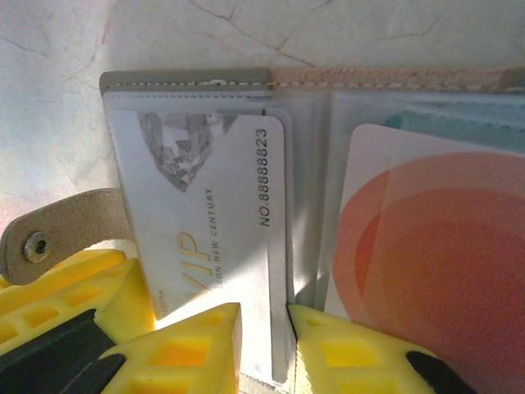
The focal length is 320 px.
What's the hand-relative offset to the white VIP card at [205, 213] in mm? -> 17 mm to the left, 27 mm up, 13 mm forward
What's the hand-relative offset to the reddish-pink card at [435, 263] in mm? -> 35 mm to the right, 32 mm up, 15 mm back
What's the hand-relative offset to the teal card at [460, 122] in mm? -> 34 mm to the right, 60 mm up, 12 mm back
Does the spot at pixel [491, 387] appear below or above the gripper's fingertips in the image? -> below
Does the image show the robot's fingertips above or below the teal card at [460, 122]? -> below
